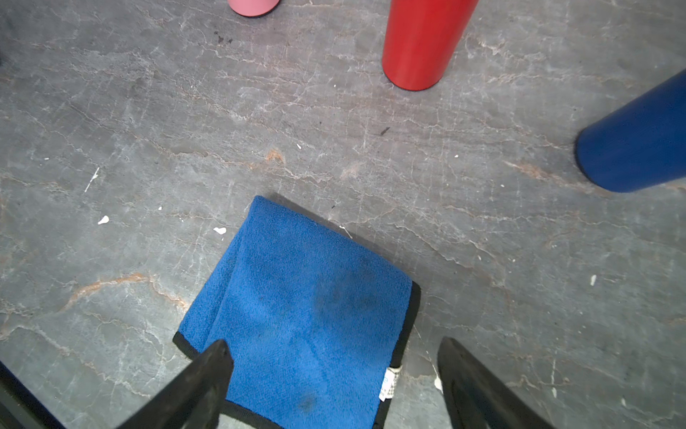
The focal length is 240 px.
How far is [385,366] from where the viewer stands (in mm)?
180

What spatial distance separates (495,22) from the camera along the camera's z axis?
25.5cm

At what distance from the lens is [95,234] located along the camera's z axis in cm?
22.9

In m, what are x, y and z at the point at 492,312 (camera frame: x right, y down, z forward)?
(0.129, 0.076, 0.197)

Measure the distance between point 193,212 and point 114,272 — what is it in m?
0.086

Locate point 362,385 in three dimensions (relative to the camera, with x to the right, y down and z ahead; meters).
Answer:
(0.020, 0.120, 0.179)

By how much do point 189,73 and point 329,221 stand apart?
0.219 metres

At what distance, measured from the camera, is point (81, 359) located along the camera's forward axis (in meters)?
0.207

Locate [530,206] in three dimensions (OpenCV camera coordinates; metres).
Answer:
(0.173, -0.006, 0.213)

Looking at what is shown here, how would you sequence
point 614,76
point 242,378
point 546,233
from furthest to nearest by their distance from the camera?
1. point 614,76
2. point 546,233
3. point 242,378

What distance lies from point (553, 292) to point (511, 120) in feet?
0.488

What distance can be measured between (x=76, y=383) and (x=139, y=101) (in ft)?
0.829

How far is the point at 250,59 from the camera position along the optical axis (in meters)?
0.261

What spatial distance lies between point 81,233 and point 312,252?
0.227 m

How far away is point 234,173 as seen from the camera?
23.5cm

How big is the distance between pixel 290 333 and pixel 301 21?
30.0cm

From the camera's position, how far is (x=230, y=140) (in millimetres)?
243

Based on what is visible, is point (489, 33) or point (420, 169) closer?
point (420, 169)

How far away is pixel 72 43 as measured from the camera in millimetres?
280

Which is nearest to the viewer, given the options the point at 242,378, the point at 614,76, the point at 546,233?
the point at 242,378

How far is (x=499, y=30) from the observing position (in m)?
0.253

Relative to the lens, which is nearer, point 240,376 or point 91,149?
point 240,376

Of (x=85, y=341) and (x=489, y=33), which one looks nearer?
(x=85, y=341)
